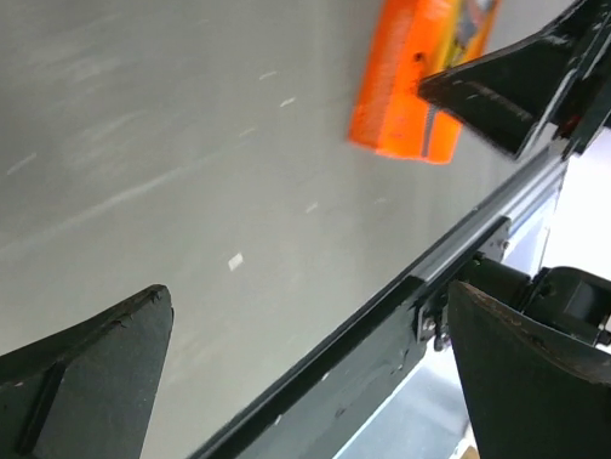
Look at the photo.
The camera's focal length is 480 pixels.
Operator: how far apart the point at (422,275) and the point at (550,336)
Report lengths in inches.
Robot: around 14.7 inches
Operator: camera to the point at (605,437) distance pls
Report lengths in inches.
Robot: around 2.7 inches
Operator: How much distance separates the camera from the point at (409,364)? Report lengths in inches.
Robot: around 19.9 inches
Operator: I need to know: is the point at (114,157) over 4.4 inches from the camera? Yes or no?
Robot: yes
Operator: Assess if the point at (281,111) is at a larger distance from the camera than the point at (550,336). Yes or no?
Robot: yes
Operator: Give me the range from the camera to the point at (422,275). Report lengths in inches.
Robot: around 18.3 inches
